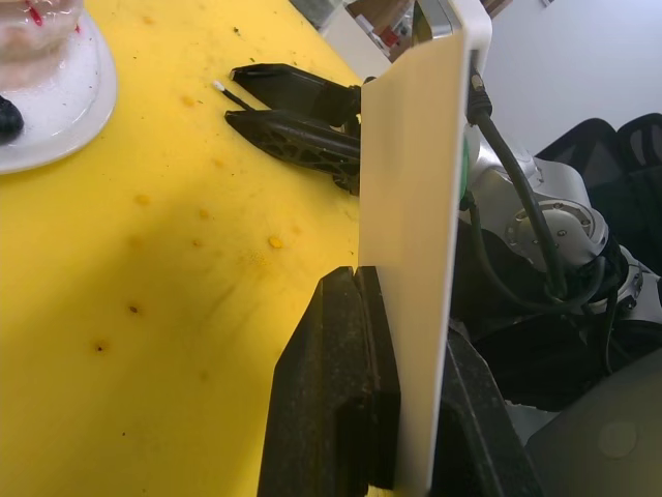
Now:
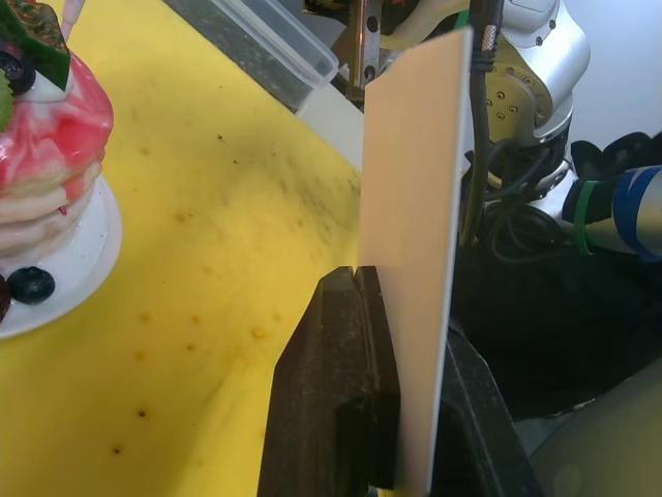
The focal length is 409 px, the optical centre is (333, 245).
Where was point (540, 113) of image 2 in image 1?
moved
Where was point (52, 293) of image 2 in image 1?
[18, 136]
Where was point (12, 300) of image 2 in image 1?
out of view
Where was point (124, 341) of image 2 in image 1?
[114, 220]
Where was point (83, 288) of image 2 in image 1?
[63, 142]
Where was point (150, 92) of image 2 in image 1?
out of view
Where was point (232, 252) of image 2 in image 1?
[247, 151]
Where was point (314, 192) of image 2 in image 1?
hidden
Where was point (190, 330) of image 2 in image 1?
[197, 224]
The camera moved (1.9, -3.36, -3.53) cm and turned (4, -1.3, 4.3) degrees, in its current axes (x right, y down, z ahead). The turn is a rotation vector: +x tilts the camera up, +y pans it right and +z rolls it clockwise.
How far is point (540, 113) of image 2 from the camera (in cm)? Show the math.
Same point in image 1: it moved, so can't triangulate
Estimated depth ≈ 24.8 cm
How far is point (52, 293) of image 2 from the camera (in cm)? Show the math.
Same point in image 1: (18, 136)
Lens distortion: small
Without the rotation = (18, 136) rotated by (-4, 1.3, -4.3) degrees = (31, 190)
Disparity in y = 190 - 293 = -103 px
Pixels from centre = 190 - 245 = -55 px
Depth = (focal length * move down - pixels from centre * move ahead) / disparity = (409 * (-3.36) - (-55) * (-3.53)) / (-103) = (-1374.24 - 194.15) / (-103) = -1568.39 / (-103) = 15.2 cm
